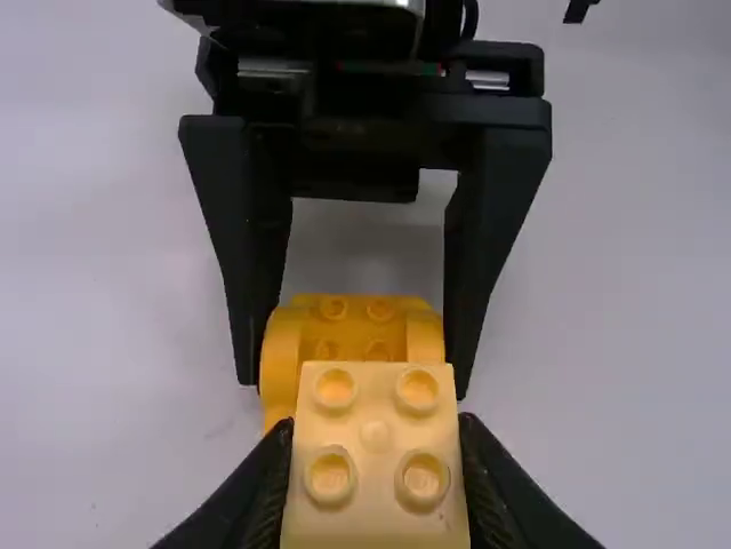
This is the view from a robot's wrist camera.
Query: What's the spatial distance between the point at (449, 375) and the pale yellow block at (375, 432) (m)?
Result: 0.019
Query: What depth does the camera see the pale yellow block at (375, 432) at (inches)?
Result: 3.4
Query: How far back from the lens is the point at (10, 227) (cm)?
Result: 19.8
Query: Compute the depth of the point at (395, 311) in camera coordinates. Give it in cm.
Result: 13.7
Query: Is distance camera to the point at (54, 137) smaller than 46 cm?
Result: Yes.
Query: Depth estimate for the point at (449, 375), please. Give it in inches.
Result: 3.7
